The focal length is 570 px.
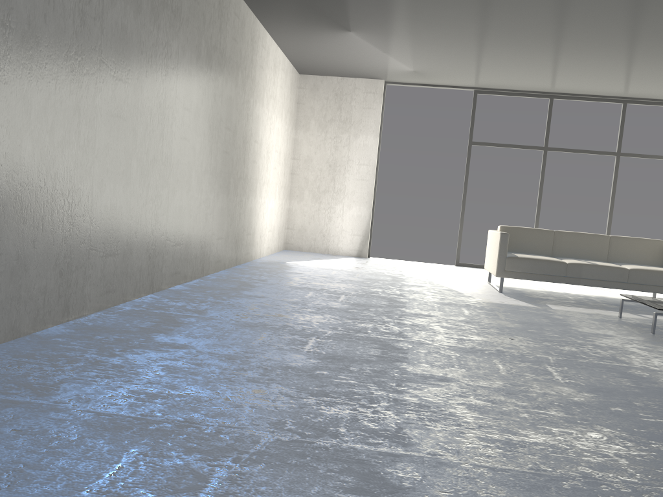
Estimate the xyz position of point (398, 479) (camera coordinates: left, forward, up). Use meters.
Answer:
(-0.18, 1.54, -0.62)

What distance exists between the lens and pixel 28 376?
2.07m

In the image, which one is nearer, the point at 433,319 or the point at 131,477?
the point at 131,477

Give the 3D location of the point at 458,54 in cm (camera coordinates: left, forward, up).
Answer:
(-141, 640, 216)

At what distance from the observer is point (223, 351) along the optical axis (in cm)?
264

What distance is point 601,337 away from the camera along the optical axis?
380 centimetres

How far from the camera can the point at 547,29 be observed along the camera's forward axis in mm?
5303

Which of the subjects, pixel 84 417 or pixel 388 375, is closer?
pixel 84 417

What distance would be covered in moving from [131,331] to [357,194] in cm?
556

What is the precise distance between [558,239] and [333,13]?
3272 mm

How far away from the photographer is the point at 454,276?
266 inches

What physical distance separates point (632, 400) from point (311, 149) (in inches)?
247

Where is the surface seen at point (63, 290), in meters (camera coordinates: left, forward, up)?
(1.33, 2.85, -0.21)

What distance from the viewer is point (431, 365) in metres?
2.72

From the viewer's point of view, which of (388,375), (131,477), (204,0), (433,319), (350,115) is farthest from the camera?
(350,115)

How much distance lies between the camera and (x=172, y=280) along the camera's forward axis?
13.9ft

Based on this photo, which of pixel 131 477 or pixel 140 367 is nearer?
pixel 131 477

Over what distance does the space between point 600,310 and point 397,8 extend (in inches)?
127

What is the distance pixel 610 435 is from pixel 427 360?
3.14 ft

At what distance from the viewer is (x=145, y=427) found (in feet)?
5.65

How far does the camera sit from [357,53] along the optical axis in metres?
6.73

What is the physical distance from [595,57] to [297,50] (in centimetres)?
330

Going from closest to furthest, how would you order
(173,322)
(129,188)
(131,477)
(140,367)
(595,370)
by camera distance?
1. (131,477)
2. (140,367)
3. (595,370)
4. (173,322)
5. (129,188)
